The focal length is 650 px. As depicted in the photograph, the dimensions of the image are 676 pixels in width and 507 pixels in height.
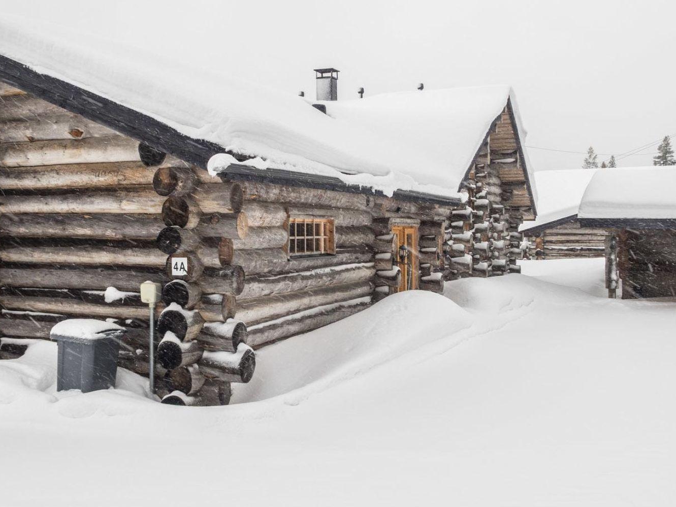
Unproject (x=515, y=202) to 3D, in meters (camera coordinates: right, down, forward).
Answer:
(5.81, -1.67, 21.56)

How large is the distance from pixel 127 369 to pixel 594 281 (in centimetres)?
1764

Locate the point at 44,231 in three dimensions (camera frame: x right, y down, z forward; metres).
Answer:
(-3.44, -0.26, 7.60)

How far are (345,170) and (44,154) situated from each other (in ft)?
12.1

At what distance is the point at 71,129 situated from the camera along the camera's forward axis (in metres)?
7.24

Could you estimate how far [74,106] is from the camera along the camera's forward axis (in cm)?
684

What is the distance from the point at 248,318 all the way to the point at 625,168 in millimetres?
14861

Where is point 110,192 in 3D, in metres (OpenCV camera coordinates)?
(-2.56, -0.69, 7.28)

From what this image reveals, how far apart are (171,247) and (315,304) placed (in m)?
3.13

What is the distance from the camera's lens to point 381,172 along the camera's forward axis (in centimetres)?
979

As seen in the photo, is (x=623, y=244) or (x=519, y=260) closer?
(x=623, y=244)

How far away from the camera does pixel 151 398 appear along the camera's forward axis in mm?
6798

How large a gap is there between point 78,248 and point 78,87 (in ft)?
6.16

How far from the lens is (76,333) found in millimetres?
6427

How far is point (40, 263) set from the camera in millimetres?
7722

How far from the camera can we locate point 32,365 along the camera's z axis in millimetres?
7083

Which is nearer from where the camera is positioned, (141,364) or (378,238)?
(141,364)

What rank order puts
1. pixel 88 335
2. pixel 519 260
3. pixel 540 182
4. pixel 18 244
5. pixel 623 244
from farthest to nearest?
pixel 540 182 > pixel 519 260 > pixel 623 244 > pixel 18 244 > pixel 88 335

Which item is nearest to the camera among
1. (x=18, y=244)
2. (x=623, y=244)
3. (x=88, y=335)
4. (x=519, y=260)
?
(x=88, y=335)

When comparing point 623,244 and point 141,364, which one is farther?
point 623,244

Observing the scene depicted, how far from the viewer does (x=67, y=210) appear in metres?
7.48

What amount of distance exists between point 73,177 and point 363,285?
5.09m

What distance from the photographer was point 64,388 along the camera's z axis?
6538mm
